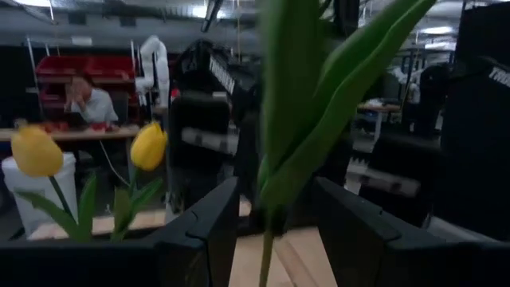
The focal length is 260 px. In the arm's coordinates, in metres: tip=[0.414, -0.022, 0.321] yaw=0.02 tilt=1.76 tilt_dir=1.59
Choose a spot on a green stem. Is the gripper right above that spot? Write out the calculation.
Green stem: pixel (268, 233)
Where the gripper would land: (280, 217)
Error right in the picture ~ -0.005 m
Error up in the picture ~ 0.002 m
Picture right, in the arm's axes = (cos(yaw), sin(yaw)) = (cos(0.02), sin(0.02)) = (1.000, 0.020)
Picture up, in the arm's axes = (-sin(yaw), cos(yaw)) = (-0.020, 1.000)
Move = error right * picture right + error up * picture up = -0.005 * (1.000, 0.020) + 0.002 * (-0.020, 1.000) = (-0.005, 0.002) m
Target = tip + move = (0.414, -0.022) + (-0.005, 0.002) = (0.409, -0.020) m
Distance to move = sqrt((-0.005)**2 + 0.002**2) = 0.005 m
Lined up (within 0.02 m)? 0.005 < 0.02, so yes
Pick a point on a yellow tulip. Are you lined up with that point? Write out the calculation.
Yellow tulip: pixel (37, 155)
Where the gripper would land: (280, 217)
Error right in the picture ~ -0.208 m
Error up in the picture ~ 0.121 m
Picture right, in the arm's axes = (cos(yaw), sin(yaw)) = (cos(0.02), sin(0.02)) = (1.000, 0.020)
Picture up, in the arm's axes = (-sin(yaw), cos(yaw)) = (-0.020, 1.000)
Move = error right * picture right + error up * picture up = -0.208 * (1.000, 0.020) + 0.121 * (-0.020, 1.000) = (-0.210, 0.117) m
Target = tip + move = (0.414, -0.022) + (-0.210, 0.117) = (0.204, 0.095) m
Distance to move = sqrt((-0.210)**2 + 0.117**2) = 0.240 m
Lined up (within 0.02 m)? 0.240 >= 0.02, so no
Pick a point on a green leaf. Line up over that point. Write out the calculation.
Green leaf: pixel (88, 199)
Where the gripper would land: (280, 217)
Error right in the picture ~ -0.192 m
Error up in the picture ~ 0.158 m
Picture right, in the arm's axes = (cos(yaw), sin(yaw)) = (cos(0.02), sin(0.02)) = (1.000, 0.020)
Picture up, in the arm's axes = (-sin(yaw), cos(yaw)) = (-0.020, 1.000)
Move = error right * picture right + error up * picture up = -0.192 * (1.000, 0.020) + 0.158 * (-0.020, 1.000) = (-0.195, 0.154) m
Target = tip + move = (0.414, -0.022) + (-0.195, 0.154) = (0.219, 0.132) m
Distance to move = sqrt((-0.195)**2 + 0.154**2) = 0.248 m
Lined up to begin with (within 0.02 m)? 0.248 >= 0.02, so no
